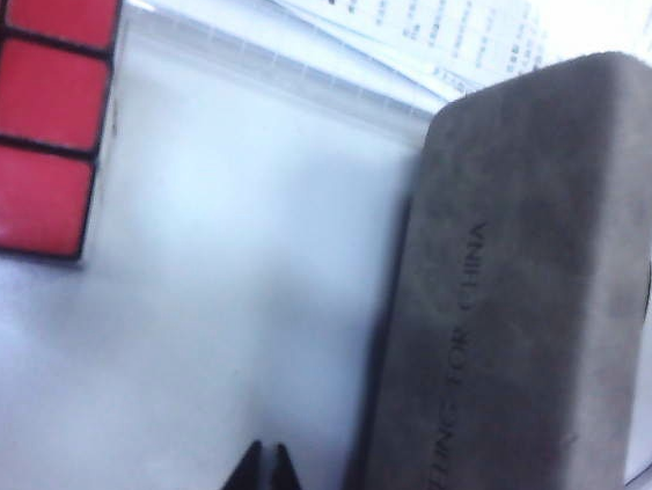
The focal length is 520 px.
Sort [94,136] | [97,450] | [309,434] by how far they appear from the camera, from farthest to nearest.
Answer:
[309,434] → [97,450] → [94,136]

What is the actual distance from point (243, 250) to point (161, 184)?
0.031 metres

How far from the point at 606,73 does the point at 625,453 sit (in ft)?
0.254

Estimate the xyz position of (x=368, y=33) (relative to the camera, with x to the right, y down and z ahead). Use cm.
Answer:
(1.4, -7.0, 17.4)

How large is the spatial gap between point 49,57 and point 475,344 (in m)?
0.108

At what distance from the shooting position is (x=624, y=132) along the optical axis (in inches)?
4.25

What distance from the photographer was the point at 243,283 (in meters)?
0.161

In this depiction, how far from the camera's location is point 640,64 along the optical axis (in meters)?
0.110

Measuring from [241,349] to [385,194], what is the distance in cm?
7.1

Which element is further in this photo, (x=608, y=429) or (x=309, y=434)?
(x=309, y=434)

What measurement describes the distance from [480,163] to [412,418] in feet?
0.229

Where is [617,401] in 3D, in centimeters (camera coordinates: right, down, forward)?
(5.7, 3.1, 10.5)

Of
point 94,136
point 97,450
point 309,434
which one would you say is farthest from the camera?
point 309,434

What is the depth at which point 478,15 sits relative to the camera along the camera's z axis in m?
0.191

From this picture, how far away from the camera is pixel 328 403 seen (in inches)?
6.70

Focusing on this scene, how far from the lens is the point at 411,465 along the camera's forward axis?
0.138 metres

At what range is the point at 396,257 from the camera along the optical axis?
18.2 centimetres

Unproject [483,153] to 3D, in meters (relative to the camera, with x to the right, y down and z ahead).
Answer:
(0.041, -0.024, 0.138)

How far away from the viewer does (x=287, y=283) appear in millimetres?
166

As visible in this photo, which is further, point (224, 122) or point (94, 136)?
point (224, 122)

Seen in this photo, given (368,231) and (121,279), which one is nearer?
(121,279)

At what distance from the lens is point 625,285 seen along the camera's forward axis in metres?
0.107

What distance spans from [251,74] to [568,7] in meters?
0.133
